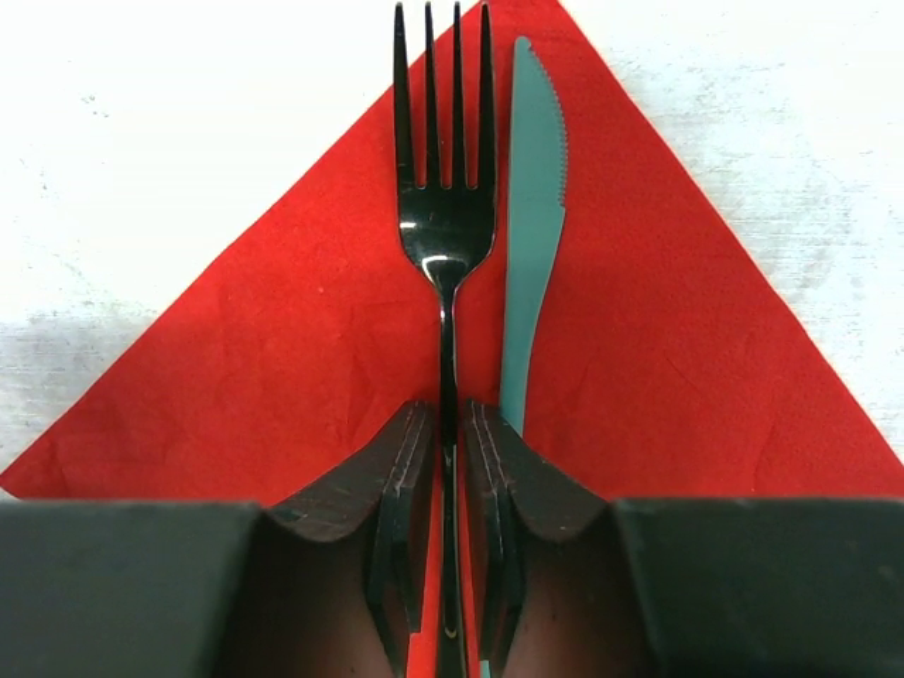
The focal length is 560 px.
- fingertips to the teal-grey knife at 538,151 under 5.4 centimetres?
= No.
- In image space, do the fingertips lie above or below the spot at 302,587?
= Above.
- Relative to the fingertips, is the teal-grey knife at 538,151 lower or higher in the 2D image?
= Higher.
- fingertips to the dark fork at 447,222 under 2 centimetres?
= No.
